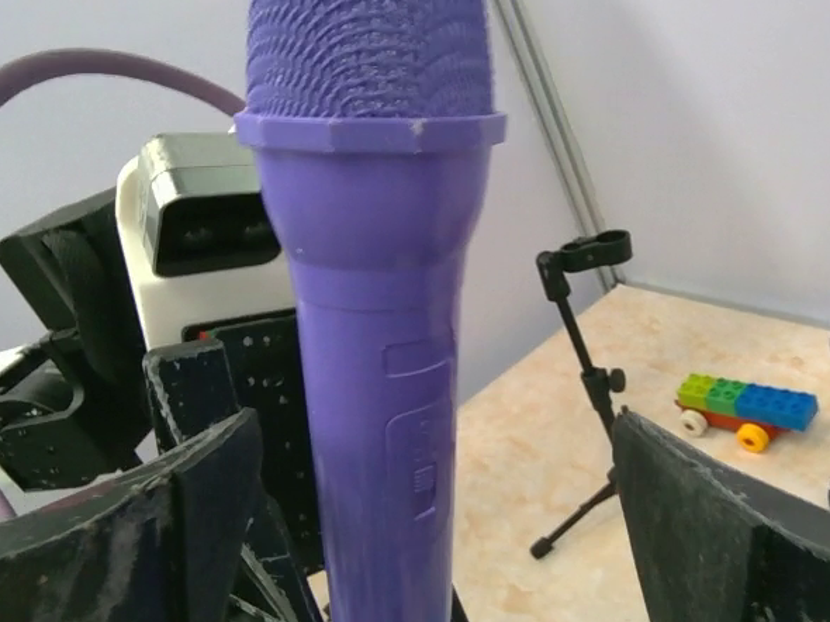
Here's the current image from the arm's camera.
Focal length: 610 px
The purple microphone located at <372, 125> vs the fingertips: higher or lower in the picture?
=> higher
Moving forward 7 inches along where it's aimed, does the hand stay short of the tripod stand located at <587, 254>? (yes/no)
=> yes
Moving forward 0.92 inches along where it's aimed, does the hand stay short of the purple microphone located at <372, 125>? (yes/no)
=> no
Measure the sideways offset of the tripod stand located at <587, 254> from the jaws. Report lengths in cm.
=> right 11.1 centimetres
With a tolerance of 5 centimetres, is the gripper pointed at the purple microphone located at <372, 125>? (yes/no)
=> no
